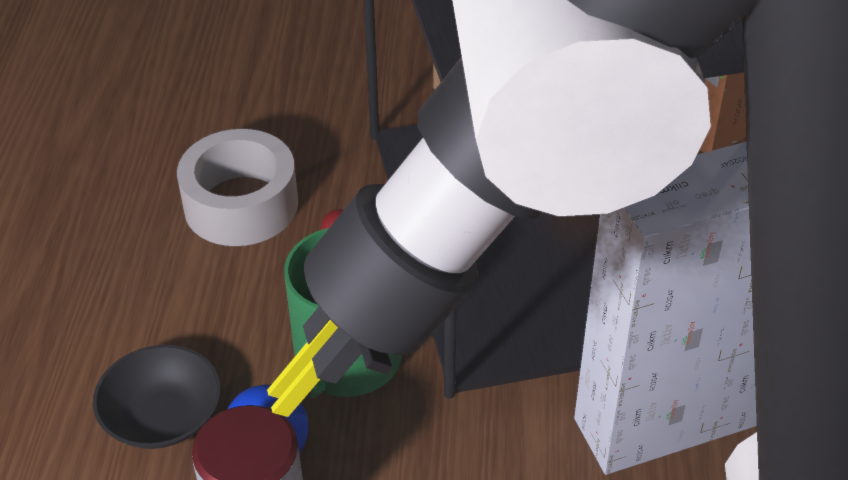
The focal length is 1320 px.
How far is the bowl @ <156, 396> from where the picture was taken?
I'd say 108.3 centimetres.
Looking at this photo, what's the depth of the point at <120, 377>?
107.8 centimetres, roughly.
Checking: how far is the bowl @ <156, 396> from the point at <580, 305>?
Around 36.8 centimetres, point to point.
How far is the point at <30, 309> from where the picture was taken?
The point at <30, 309> sits about 115.4 centimetres away.
